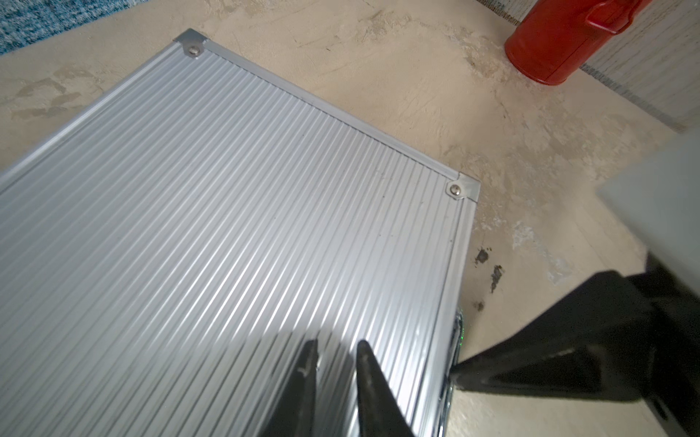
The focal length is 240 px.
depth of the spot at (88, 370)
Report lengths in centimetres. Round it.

About 9 centimetres.

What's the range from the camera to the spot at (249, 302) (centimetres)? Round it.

The spot at (249, 302) sits about 10 centimetres away.

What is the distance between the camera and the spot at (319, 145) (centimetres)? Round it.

That's 14 centimetres.

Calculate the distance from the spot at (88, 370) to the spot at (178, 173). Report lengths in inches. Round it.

About 3 inches apart.

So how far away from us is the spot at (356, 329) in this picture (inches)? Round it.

About 4 inches from the camera.

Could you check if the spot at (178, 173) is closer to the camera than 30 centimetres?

Yes.

